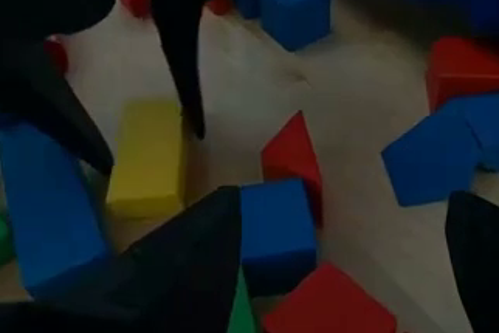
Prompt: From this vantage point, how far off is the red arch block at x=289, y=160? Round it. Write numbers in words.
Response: nineteen centimetres

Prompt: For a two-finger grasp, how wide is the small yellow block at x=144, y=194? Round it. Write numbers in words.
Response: three centimetres

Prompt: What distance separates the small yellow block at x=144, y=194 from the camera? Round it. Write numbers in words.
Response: twenty centimetres

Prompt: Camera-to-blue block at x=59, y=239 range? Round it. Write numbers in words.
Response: nineteen centimetres

